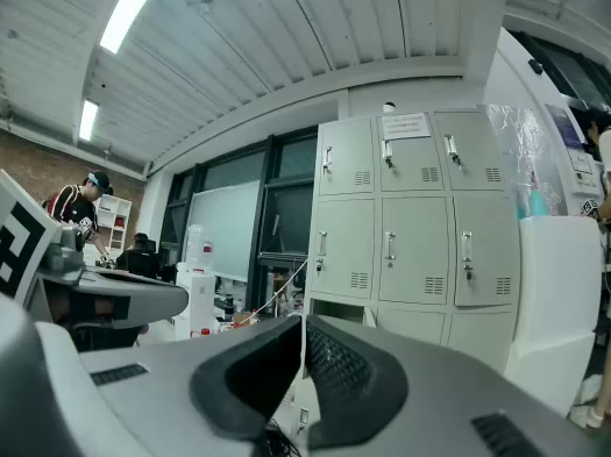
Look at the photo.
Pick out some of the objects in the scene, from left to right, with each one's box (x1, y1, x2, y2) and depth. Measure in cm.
1. whiteboard: [189, 181, 260, 283], 218.6 cm
2. grey metal locker cabinet: [310, 199, 374, 299], 73.3 cm
3. grey metal locker cabinet: [320, 120, 374, 195], 81.3 cm
4. grey metal locker cabinet: [376, 117, 443, 191], 66.1 cm
5. grey metal locker cabinet: [376, 308, 445, 344], 52.1 cm
6. grey metal locker cabinet: [378, 198, 449, 305], 60.8 cm

